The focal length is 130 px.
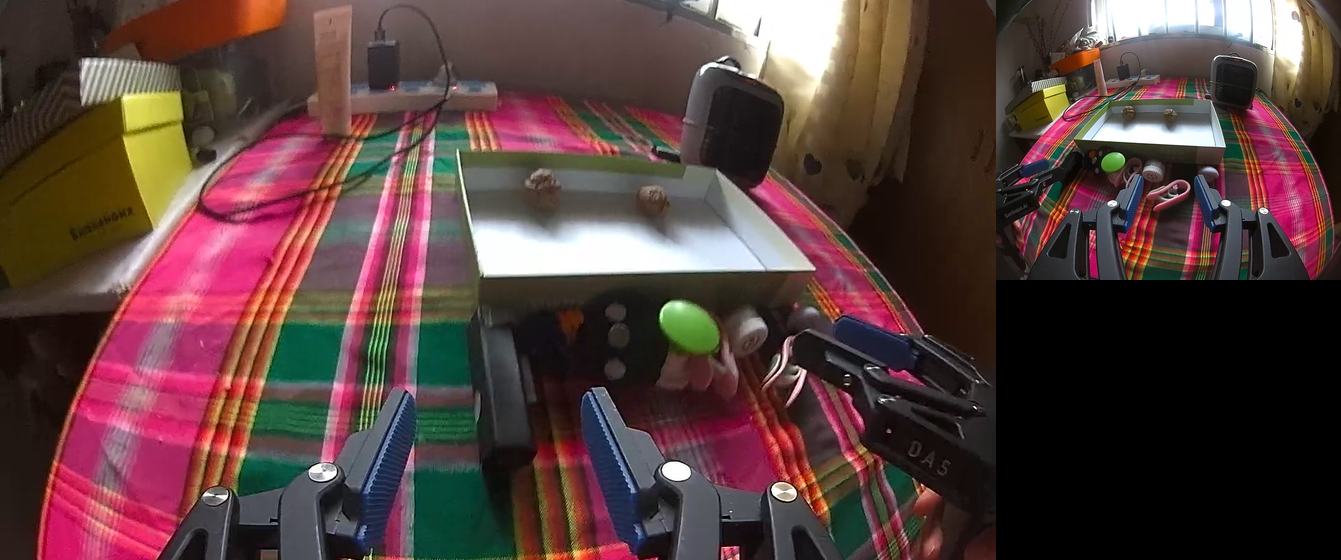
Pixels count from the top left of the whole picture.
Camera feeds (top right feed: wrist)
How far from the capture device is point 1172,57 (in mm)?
526

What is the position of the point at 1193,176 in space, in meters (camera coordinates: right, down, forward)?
(0.034, 0.043, 0.171)

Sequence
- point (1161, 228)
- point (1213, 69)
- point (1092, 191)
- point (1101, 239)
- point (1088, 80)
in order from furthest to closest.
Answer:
point (1088, 80), point (1213, 69), point (1092, 191), point (1161, 228), point (1101, 239)

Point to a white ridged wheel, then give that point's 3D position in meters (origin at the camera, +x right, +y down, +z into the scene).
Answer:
(1153,171), at (-0.016, 0.031, 0.151)

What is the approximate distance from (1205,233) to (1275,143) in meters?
0.221

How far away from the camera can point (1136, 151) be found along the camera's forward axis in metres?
0.179

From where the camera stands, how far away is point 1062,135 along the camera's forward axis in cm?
26.7

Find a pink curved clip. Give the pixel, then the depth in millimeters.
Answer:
(1170,193), 145 millimeters

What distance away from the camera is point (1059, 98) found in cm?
37.7

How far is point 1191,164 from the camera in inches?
7.27

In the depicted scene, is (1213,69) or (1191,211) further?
(1213,69)

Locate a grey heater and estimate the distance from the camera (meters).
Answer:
(1233,82), 0.257 meters

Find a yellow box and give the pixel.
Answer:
(1041, 105)

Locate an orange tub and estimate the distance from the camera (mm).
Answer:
(1076,59), 384 mm

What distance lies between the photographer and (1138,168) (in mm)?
165

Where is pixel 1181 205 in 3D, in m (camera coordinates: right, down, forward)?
(0.017, 0.071, 0.142)

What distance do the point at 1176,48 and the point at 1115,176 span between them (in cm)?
60.0

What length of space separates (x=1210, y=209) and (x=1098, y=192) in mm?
150

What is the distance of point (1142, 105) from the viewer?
0.288m

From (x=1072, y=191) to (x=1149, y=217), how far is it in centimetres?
12.6

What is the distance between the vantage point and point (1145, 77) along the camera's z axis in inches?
19.09

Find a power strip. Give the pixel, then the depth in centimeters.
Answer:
[1134, 81], 46.8 centimeters

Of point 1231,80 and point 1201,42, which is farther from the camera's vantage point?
point 1201,42
